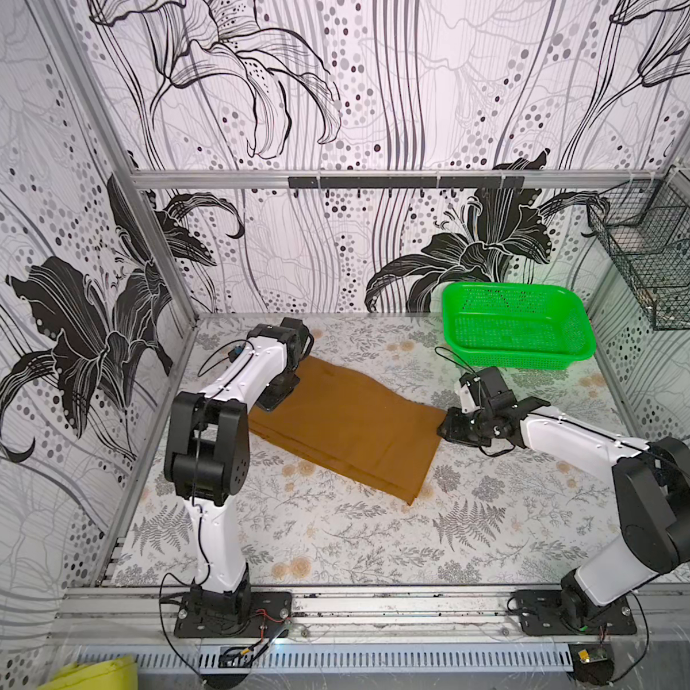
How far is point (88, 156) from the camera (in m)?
0.825
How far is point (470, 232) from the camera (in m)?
1.078
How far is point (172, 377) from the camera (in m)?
1.158
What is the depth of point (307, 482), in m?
0.919
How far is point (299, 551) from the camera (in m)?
0.828
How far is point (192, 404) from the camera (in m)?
0.533
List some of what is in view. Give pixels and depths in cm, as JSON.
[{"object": "green plastic basket", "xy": [489, 325], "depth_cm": 121.1}]
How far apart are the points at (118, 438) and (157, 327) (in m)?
0.307
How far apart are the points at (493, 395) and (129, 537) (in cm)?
77.0
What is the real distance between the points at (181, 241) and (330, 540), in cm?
80.6
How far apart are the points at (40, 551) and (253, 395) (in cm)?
50.5
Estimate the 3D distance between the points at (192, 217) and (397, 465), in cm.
76.8
